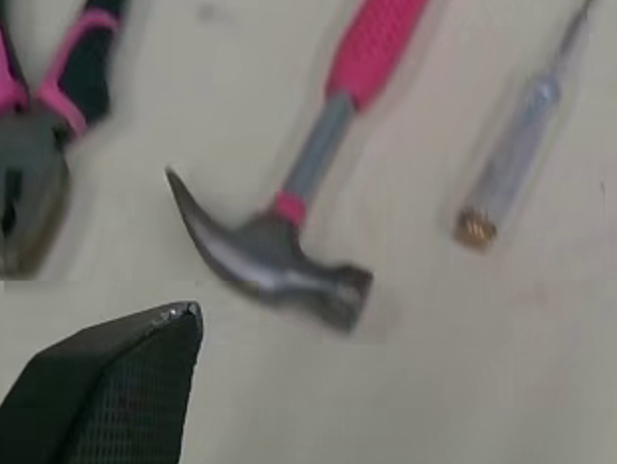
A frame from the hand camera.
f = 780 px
Input: which is deeper the spot at (x=610, y=50) or the spot at (x=6, y=415)
Output: The spot at (x=610, y=50).
Input: At what distance from the camera does the spot at (x=586, y=160) appear?
Output: Close to 26.6 cm.
Input: i need the depth for the spot at (x=100, y=283)
Output: Estimated at 24.9 cm.
Input: What depth would a depth sensor at the camera report for the spot at (x=269, y=66)?
Output: Its depth is about 28.4 cm.
Input: Need depth of the spot at (x=409, y=68) from the camera.
Output: The spot at (x=409, y=68) sits about 28.3 cm away.
Input: What's the depth to the spot at (x=309, y=241)?
Output: It's about 25.3 cm away.
